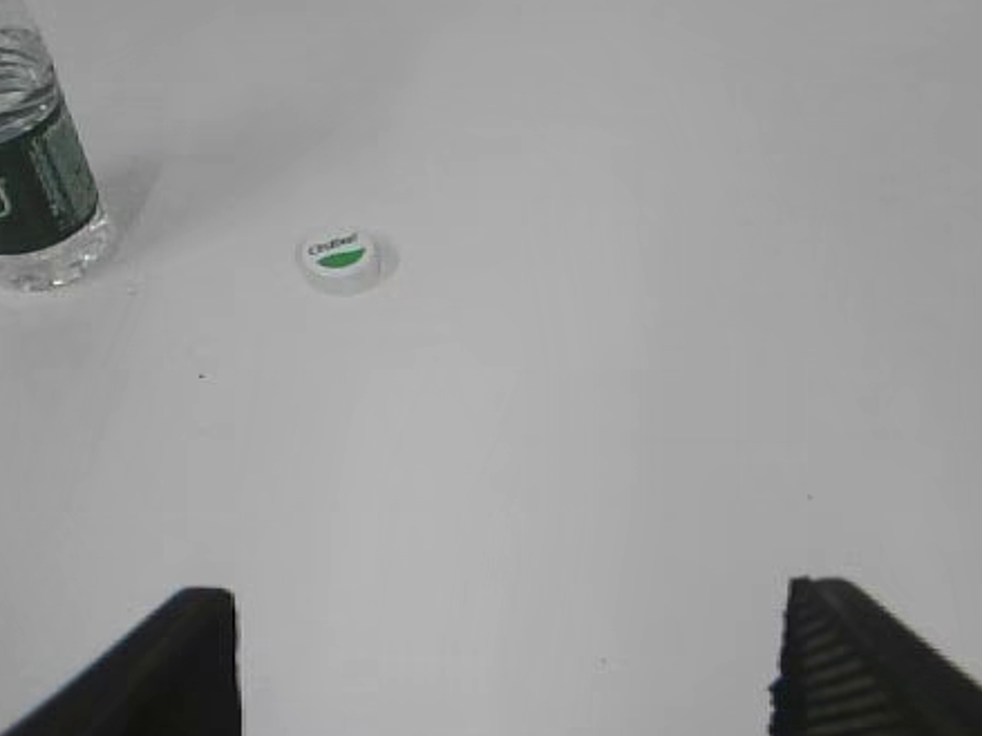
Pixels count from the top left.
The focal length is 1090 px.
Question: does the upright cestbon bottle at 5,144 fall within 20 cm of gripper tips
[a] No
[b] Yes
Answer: [a] No

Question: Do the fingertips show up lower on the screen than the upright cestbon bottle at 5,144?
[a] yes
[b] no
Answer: [a] yes

